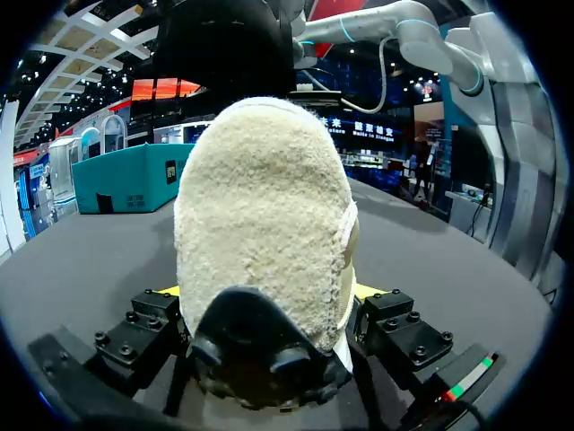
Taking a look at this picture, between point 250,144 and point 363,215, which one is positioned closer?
point 250,144

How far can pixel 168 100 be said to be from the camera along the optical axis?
3923mm

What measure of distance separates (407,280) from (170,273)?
0.233 metres

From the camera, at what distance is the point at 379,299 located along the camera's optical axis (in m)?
0.068

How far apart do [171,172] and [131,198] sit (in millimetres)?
128

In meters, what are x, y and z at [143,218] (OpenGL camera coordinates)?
(-0.265, -0.007, -0.294)

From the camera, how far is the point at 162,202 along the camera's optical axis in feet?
1.201

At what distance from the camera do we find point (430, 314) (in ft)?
0.332

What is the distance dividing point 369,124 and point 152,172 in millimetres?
3103

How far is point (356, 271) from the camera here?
171 millimetres

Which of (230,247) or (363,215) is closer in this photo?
(230,247)

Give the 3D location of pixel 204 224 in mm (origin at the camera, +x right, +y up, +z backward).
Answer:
(-25, -3, -57)

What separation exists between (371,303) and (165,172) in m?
0.453

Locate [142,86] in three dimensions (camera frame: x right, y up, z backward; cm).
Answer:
(-413.1, 381.3, -348.8)

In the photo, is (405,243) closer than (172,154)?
Yes

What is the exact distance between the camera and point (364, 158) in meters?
2.629

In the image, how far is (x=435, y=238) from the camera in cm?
22.6

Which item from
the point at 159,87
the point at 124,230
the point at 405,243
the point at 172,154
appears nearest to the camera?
the point at 405,243

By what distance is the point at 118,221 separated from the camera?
276 mm

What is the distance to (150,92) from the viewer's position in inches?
143.24

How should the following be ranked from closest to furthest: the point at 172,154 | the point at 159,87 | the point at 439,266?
the point at 439,266
the point at 172,154
the point at 159,87

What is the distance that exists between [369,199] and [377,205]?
0.045m

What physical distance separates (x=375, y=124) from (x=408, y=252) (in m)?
3.132
